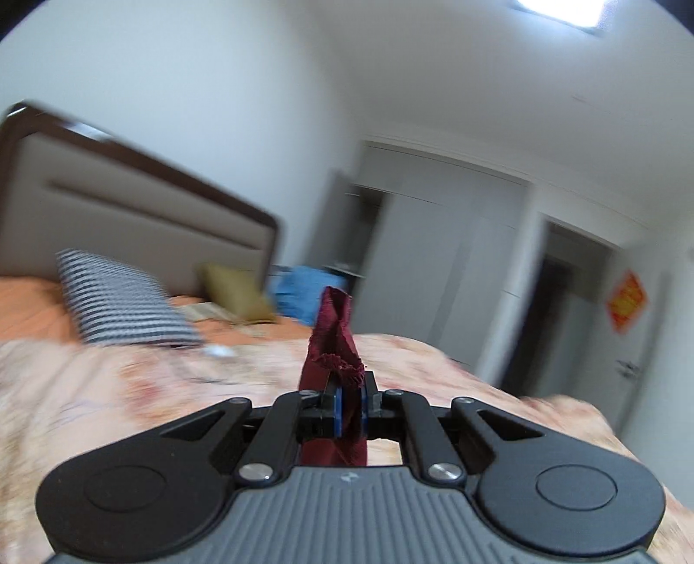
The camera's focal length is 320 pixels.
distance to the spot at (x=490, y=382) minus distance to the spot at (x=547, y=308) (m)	-1.2
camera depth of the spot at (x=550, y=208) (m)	2.6
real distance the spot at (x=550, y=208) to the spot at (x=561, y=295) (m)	1.8
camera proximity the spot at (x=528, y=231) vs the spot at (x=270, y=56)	spot at (x=270, y=56)
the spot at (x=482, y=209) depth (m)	2.8
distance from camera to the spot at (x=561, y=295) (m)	3.8
